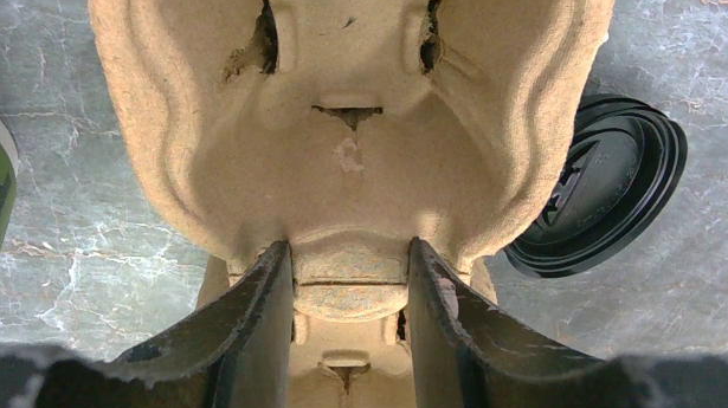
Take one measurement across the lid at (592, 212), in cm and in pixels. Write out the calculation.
Real span ≈ 9.2 cm
Endpoints: (560, 276), (648, 105)
Span in pixels = √((648 - 560)² + (276 - 105)²) = 192 px
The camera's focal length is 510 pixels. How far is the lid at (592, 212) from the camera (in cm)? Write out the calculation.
Distance from the camera = focal length · real span / span in pixels = 510 · 9.2 / 192 = 24.4 cm
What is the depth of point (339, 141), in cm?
16.1
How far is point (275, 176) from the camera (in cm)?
14.8
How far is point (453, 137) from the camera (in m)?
0.15
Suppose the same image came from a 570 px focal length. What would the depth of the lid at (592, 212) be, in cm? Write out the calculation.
Distance from the camera = focal length · real span / span in pixels = 570 · 9.2 / 192 = 27.3 cm
